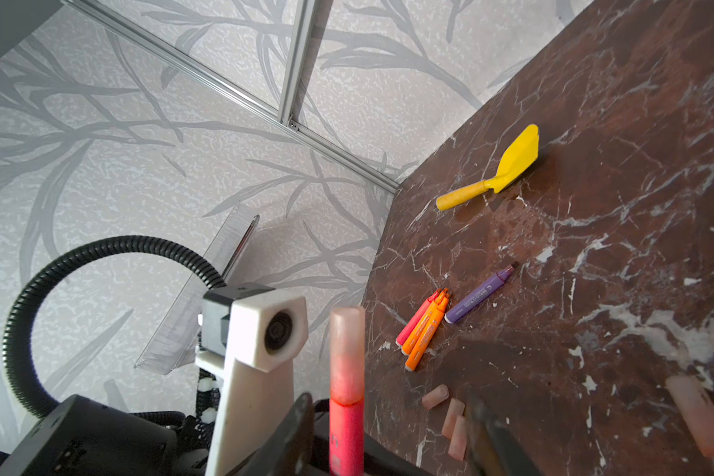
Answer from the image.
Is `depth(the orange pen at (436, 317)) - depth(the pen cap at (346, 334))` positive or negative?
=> positive
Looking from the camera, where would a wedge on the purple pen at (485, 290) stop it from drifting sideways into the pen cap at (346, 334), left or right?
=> left
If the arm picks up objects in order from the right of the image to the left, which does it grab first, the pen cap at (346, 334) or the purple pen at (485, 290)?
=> the purple pen
